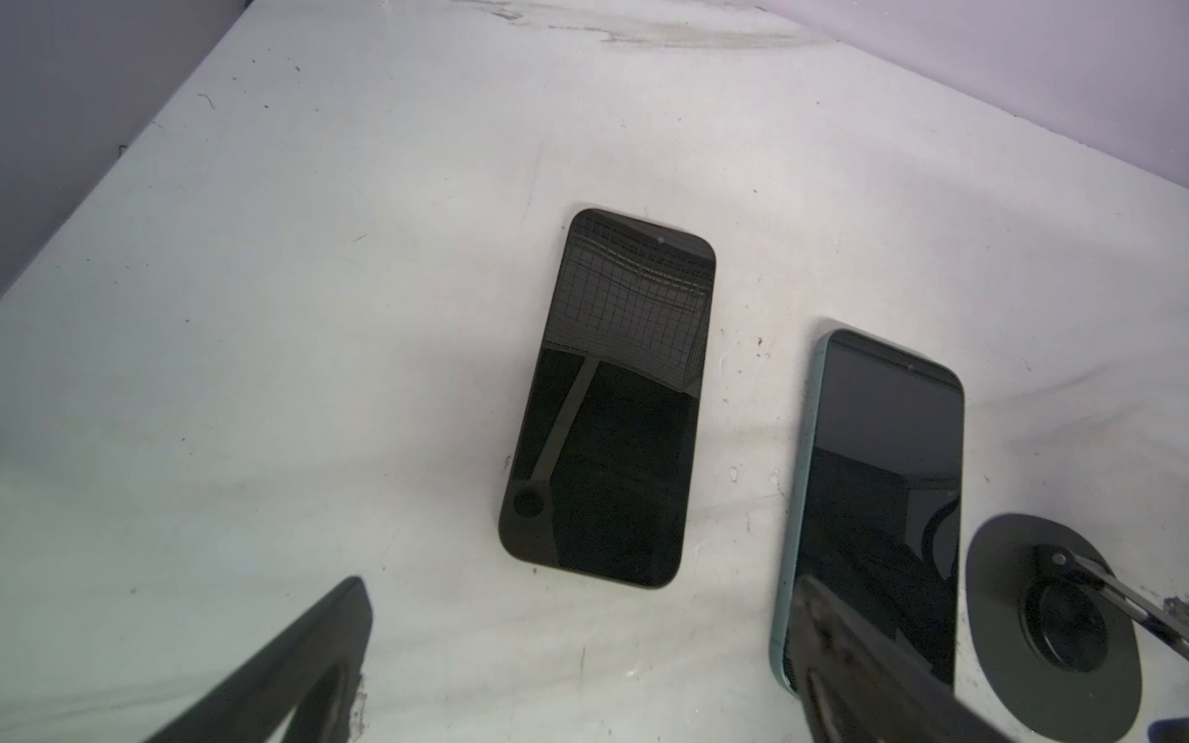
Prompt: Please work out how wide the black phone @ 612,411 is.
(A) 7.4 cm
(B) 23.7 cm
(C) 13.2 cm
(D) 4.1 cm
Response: A

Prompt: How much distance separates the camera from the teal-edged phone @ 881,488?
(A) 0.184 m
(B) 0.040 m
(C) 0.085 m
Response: A

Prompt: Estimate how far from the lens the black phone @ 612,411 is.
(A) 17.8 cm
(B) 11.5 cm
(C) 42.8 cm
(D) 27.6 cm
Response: A

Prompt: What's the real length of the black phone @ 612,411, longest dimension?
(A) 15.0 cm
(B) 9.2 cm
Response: A

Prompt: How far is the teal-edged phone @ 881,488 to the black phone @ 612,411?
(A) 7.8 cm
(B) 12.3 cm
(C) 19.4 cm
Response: B

